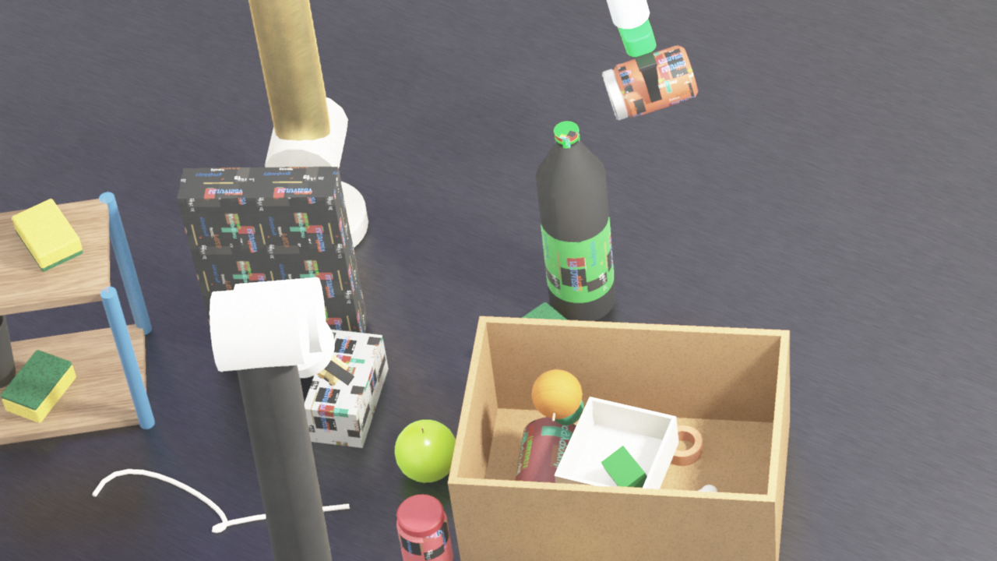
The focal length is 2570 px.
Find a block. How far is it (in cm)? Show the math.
Position in the image: (624, 469)
Opposite edges: (611, 454), (637, 487)
Size in pixels = √((637 - 611)² + (487 - 454)²) = 42 px
Actual size ≈ 5.0 cm
Distance = focal length · actual size / size in pixels = 2570 · 5.0 / 42 = 306.0 cm
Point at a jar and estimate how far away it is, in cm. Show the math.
Position in the image: (635, 88)
Opposite edges: (609, 96), (691, 69)
Size in pixels = √((691 - 609)² + (96 - 69)²) = 86 px
Actual size ≈ 10.8 cm
Distance = focal length · actual size / size in pixels = 2570 · 10.8 / 86 = 322.7 cm
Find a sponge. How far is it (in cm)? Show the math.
Position in the image: (38, 386)
Opposite edges: (16, 413), (60, 358)
Size in pixels = √((60 - 16)² + (413 - 358)²) = 70 px
Actual size ≈ 9.3 cm
Distance = focal length · actual size / size in pixels = 2570 · 9.3 / 70 = 341.4 cm
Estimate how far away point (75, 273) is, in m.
3.159
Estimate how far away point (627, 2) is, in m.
3.136
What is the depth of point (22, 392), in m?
3.314
